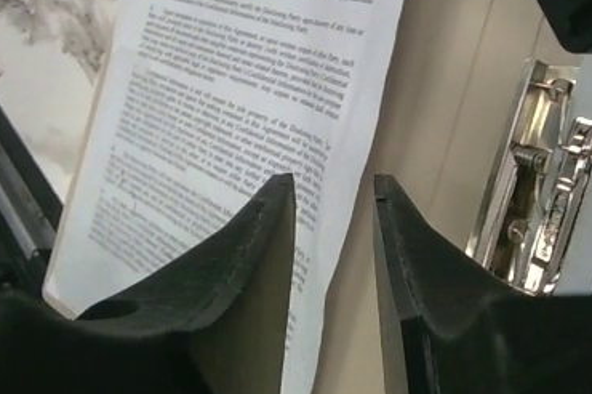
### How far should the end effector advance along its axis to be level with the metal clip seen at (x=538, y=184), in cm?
3.4 cm

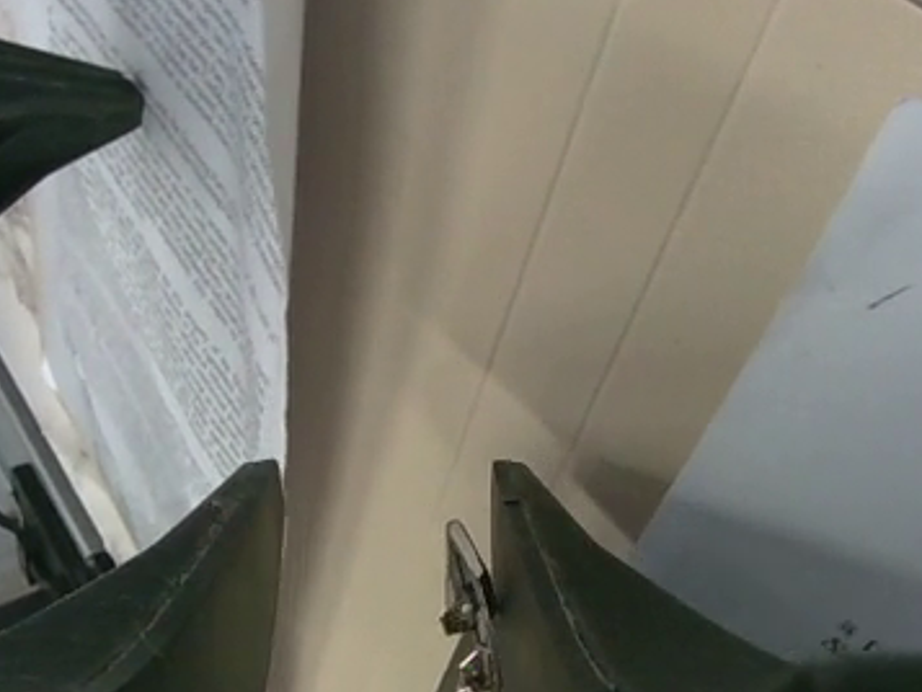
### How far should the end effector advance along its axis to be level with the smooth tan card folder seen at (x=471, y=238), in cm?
3.6 cm

